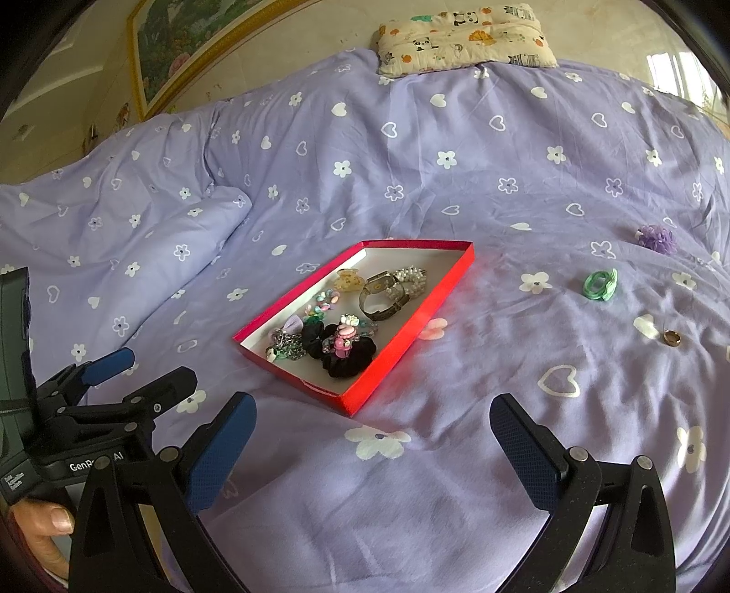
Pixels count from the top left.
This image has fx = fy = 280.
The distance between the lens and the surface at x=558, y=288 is 26.9cm.
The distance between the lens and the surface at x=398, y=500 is 12.9cm.
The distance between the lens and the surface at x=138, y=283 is 48.6cm.
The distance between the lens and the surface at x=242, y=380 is 29.5cm.
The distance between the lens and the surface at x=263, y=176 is 69.8cm.
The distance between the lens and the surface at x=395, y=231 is 51.3cm.
